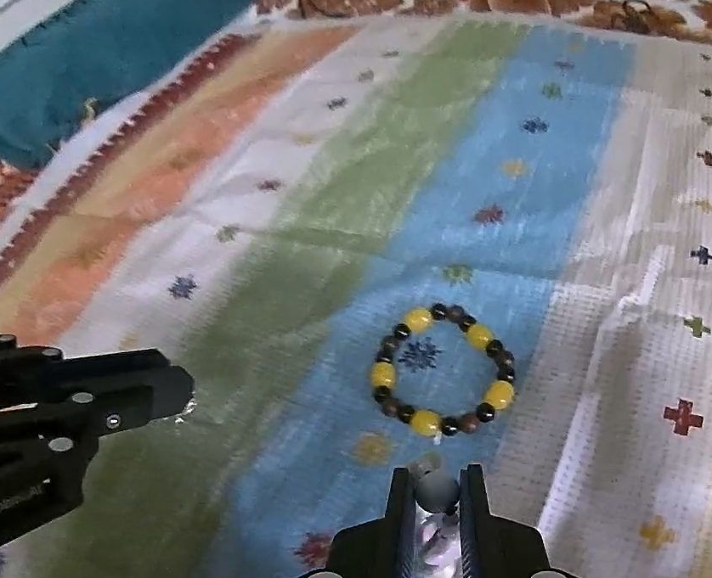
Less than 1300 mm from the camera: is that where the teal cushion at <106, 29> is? Yes.
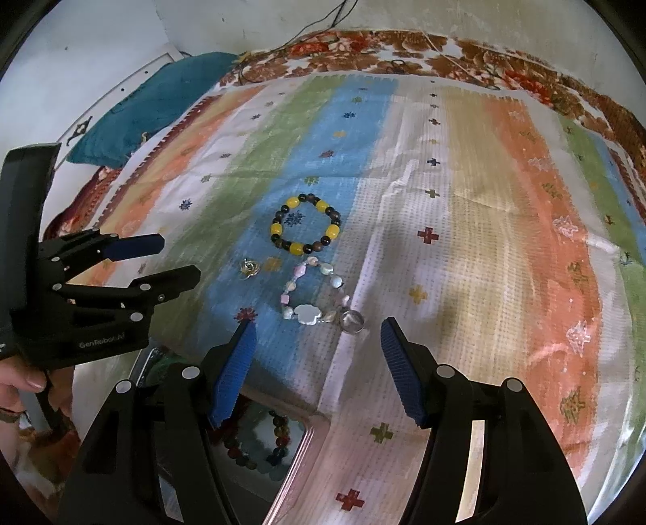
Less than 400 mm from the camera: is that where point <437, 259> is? Yes.
